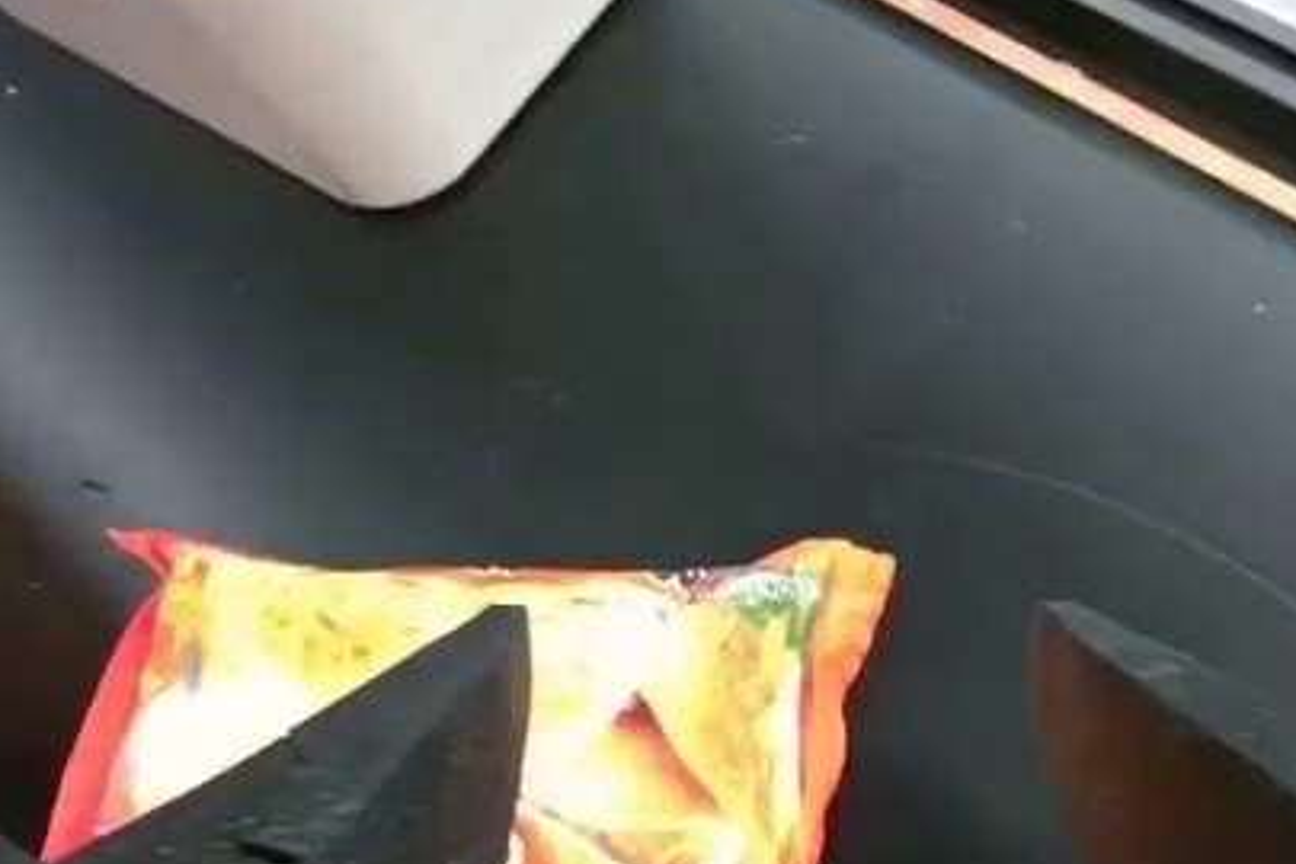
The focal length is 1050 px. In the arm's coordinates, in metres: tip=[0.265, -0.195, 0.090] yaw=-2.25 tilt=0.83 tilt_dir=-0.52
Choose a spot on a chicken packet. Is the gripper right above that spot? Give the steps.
Chicken packet: pixel (696, 664)
Spot straight below the gripper: (844, 786)
Gap right in the picture ≈ -0.021 m
Gap up in the picture ≈ 0.016 m
Picture right, in the arm's axes = (cos(yaw), sin(yaw)) = (cos(-2.25), sin(-2.25)) = (-0.628, -0.778)
Picture up, in the arm's axes = (-sin(yaw), cos(yaw)) = (0.778, -0.628)
Move = gap right × picture right + gap up × picture up = -0.021 × (-0.628, -0.778) + 0.016 × (0.778, -0.628) = (0.026, 0.006) m
Target = tip + move = (0.265, -0.195) + (0.026, 0.006) = (0.291, -0.189) m
Length of the move = √(0.026² + 0.006²) = 0.027 m
Lined up (within 0.02 m)? 0.027 ≥ 0.02, so no
